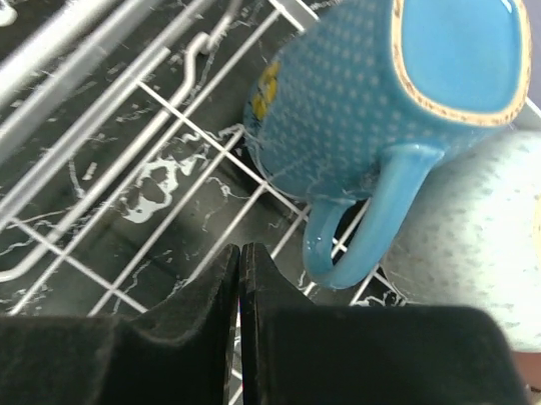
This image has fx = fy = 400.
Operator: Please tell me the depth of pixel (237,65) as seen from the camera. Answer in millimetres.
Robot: About 248 mm.
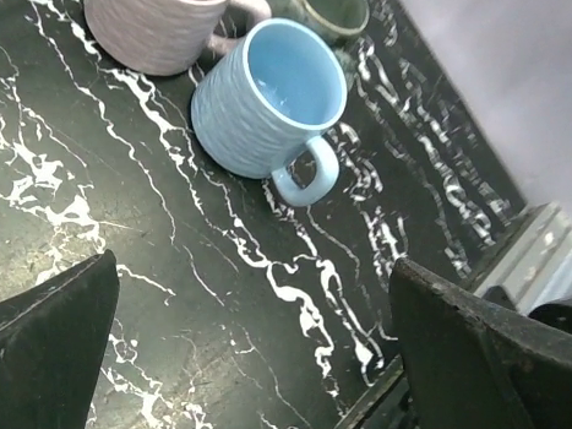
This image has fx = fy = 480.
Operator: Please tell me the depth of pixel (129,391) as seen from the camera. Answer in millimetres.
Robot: About 302 mm.
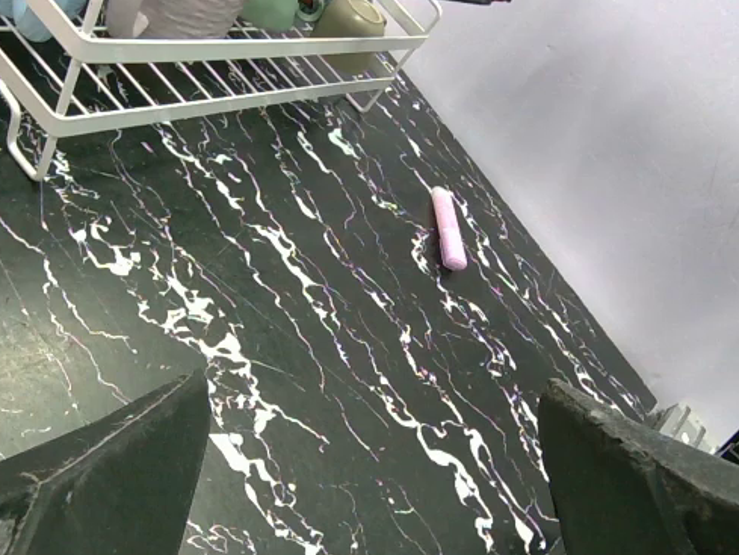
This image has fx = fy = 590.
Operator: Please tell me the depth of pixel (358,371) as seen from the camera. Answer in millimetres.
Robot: About 433 mm.
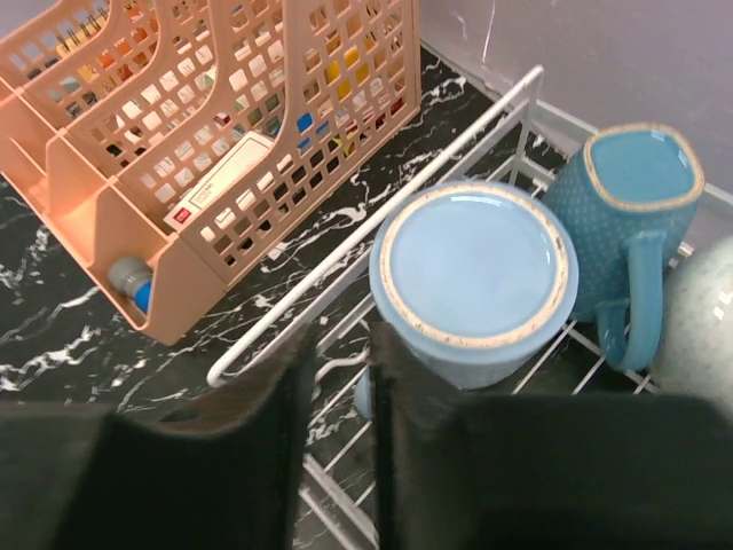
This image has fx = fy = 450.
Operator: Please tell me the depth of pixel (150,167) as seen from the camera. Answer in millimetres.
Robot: About 349 mm.
